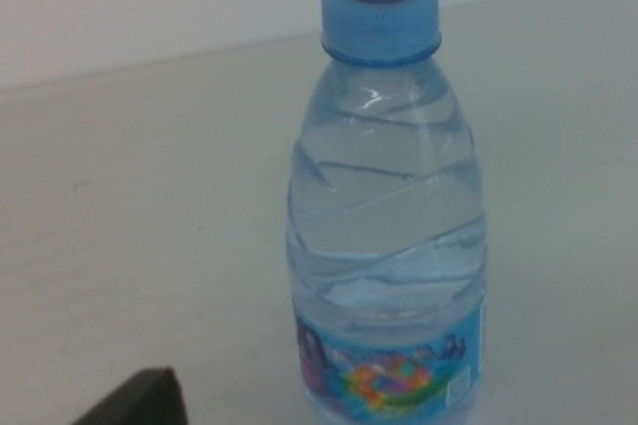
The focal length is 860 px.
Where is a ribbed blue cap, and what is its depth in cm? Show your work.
Location: (379, 0)
Opposite edges: (322, 17), (437, 17)
Apparent size = 437 - 322 = 115 px
True size: about 3.1 cm
Depth = focal length * true size / apparent size = 860 * 3.1 / 115 = 23.2 cm
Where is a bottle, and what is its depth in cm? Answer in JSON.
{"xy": [387, 222], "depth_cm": 24.8}
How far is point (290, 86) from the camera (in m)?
0.55
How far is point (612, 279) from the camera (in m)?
0.39
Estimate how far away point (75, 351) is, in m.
0.36
